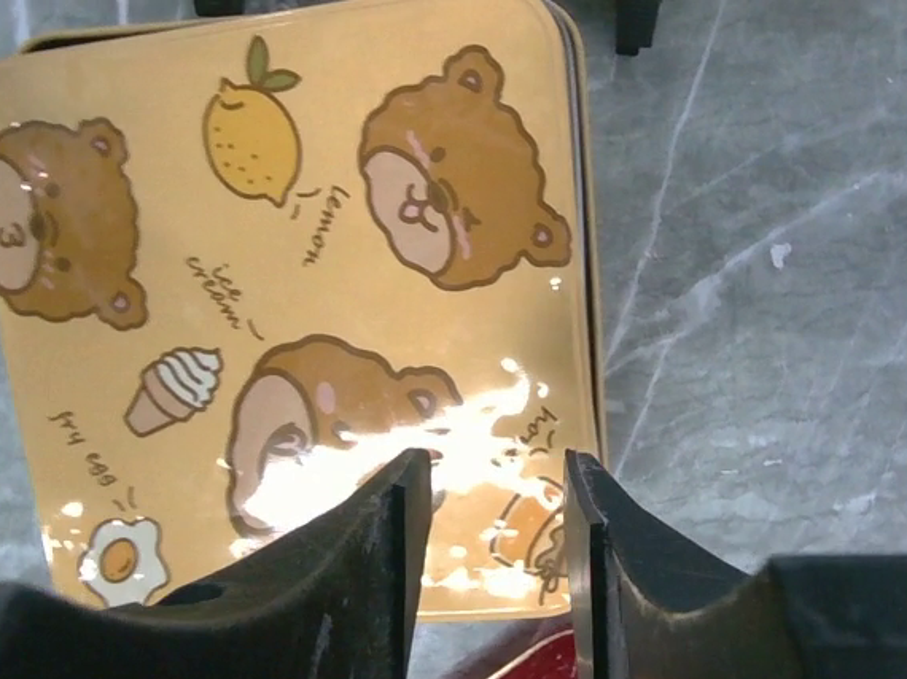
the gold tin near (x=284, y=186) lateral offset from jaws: Left by 65 mm.
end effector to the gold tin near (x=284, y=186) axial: 91 mm.
